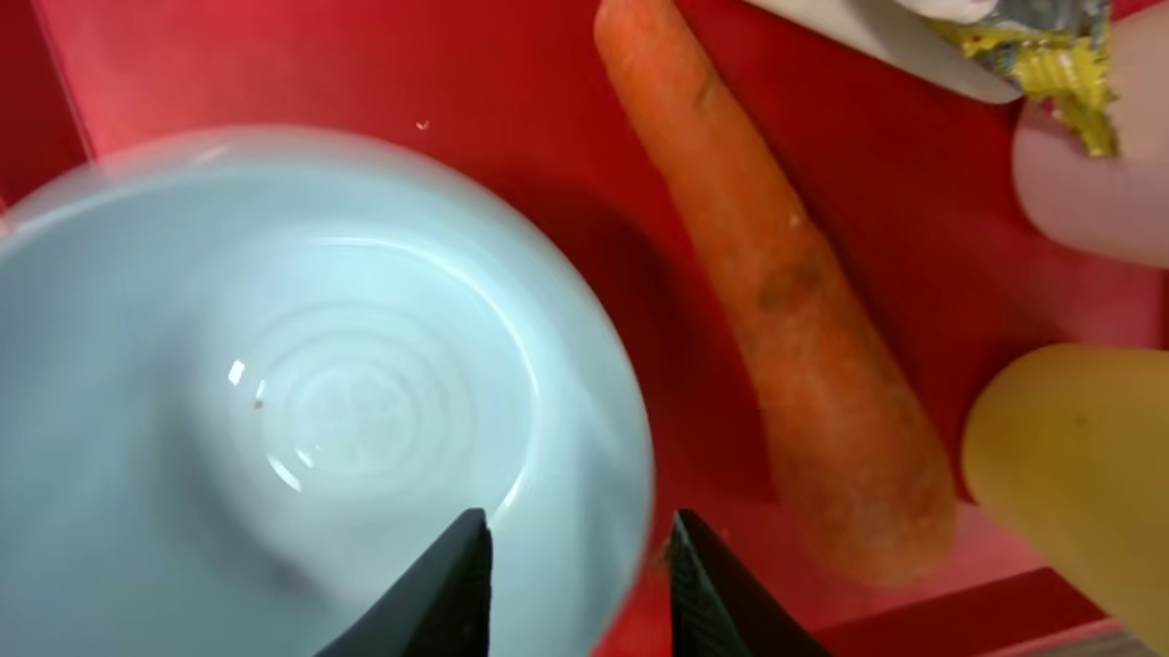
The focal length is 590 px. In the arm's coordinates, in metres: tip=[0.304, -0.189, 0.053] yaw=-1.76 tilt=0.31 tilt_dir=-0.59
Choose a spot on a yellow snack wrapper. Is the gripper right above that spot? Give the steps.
Yellow snack wrapper: at (1036, 42)
Going straight down, the gripper lands at: (559, 451)
Offset right in the image: about 0.088 m
Offset up in the image: about 0.085 m
Image right, in the arm's axes = (cos(yaw), sin(yaw)) = (cos(-1.76), sin(-1.76)) = (-0.188, -0.982)
Image up, in the arm's axes = (-sin(yaw), cos(yaw)) = (0.982, -0.188)
Move = offset right * image right + offset up * image up = 0.088 * (-0.188, -0.982) + 0.085 * (0.982, -0.188) = (0.067, -0.102) m
Goal = tip + move = (0.304, -0.189) + (0.067, -0.102) = (0.371, -0.291) m
Distance to move = sqrt(0.067^2 + (-0.102)^2) = 0.122 m
Lined up (within 0.02 m)? 0.122 >= 0.02, so no
